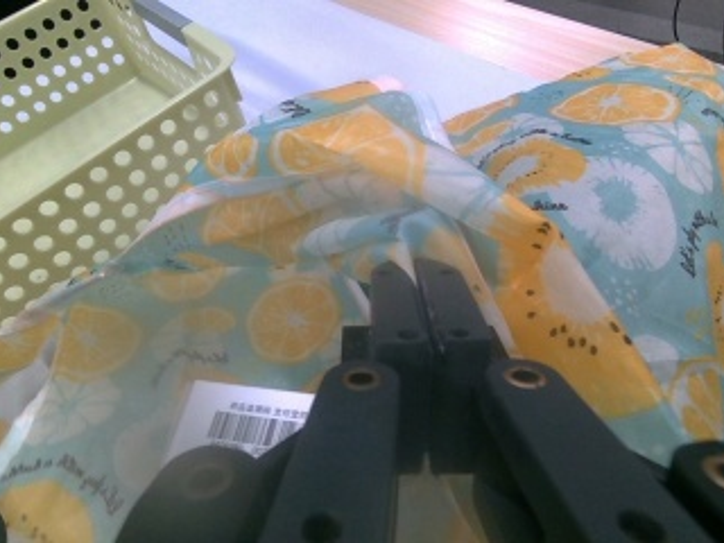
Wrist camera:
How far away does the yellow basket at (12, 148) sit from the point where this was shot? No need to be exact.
Around 0.40 metres.
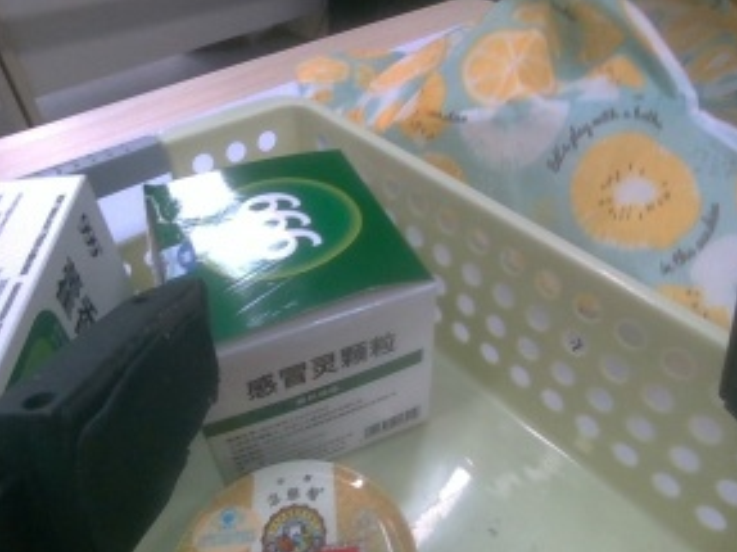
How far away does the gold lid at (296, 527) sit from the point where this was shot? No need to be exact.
Around 0.17 metres.
